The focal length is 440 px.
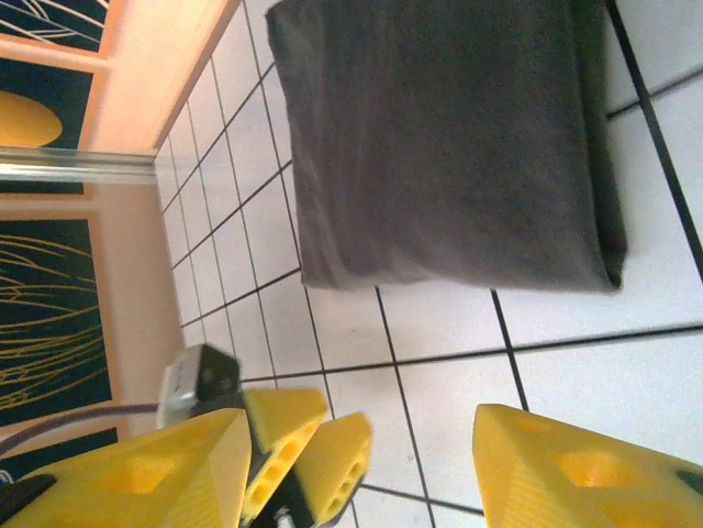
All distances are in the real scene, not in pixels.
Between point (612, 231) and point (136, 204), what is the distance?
0.786 meters

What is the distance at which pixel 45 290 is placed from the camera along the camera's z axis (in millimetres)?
679

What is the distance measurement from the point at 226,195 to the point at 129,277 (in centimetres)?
32.9

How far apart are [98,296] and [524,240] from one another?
0.719m

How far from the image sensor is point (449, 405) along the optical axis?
289mm

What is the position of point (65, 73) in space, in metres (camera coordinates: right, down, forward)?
(-0.361, -0.247, 0.542)

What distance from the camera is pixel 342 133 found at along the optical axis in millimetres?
302

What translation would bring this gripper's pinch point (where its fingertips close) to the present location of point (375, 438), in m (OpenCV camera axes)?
(0.018, 0.105, 0.262)

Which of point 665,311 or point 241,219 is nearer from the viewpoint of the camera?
point 665,311

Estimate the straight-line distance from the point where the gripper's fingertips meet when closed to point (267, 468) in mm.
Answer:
122

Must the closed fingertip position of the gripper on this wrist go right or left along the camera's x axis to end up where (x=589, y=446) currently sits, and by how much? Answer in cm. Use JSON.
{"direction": "right", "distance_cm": 3.7}

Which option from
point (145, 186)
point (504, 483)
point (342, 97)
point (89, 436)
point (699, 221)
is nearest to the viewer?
point (504, 483)

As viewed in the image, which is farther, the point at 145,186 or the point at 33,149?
the point at 145,186

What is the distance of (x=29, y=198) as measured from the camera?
699 mm

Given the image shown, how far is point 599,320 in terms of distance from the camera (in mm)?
210

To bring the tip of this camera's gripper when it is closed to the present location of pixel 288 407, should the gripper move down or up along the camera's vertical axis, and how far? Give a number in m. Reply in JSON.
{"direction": "down", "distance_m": 0.033}

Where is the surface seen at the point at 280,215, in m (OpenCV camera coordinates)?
(-0.071, -0.054, 0.439)

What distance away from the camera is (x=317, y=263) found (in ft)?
1.189

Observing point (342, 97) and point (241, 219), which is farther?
point (241, 219)

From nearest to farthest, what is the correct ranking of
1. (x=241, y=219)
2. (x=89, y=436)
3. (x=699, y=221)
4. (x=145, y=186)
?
(x=699, y=221), (x=241, y=219), (x=89, y=436), (x=145, y=186)

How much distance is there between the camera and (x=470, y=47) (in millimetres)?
217

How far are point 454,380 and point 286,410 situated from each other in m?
0.125

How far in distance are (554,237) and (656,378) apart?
7.8 centimetres

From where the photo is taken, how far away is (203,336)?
651 mm

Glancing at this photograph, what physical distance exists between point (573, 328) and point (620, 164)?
0.082 metres

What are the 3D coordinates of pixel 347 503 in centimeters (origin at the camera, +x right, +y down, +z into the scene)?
(-0.2, 14.3, 26.2)

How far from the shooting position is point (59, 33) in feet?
1.584
